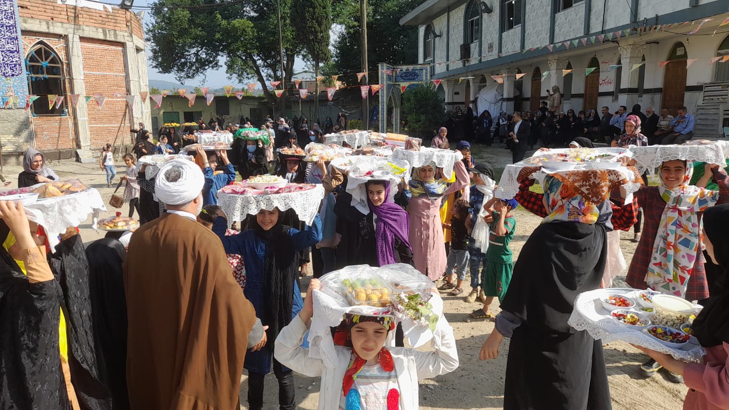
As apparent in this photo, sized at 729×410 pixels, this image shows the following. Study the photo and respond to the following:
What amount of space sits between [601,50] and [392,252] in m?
14.7

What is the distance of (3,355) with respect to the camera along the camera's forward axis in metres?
2.20

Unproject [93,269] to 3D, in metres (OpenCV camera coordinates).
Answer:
(-1.53, 0.37, 2.69)

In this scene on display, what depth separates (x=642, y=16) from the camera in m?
12.9

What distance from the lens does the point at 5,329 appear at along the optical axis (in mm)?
2199

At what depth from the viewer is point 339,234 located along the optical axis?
15.6 ft

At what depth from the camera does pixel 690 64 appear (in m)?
12.7

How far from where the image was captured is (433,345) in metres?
2.31

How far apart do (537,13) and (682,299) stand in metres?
18.7

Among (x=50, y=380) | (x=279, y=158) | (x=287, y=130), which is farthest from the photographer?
(x=287, y=130)

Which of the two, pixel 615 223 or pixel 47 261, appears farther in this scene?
pixel 615 223

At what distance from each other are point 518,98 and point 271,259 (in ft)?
66.9

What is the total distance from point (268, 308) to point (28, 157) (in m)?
4.32

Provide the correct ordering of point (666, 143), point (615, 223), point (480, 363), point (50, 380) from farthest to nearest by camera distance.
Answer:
point (666, 143)
point (480, 363)
point (615, 223)
point (50, 380)

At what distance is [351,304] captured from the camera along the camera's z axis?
7.09 feet

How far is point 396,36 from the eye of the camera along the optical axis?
36.0 meters

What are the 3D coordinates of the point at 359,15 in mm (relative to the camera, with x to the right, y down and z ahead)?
(-402, -14106, 35281)

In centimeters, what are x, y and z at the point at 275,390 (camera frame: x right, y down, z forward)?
(-75, 157, 402)

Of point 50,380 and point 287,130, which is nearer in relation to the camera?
point 50,380

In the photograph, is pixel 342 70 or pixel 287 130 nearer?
pixel 287 130

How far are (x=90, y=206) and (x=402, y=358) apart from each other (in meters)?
1.82

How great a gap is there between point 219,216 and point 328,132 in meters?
23.1

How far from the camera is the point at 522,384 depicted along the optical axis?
275 cm
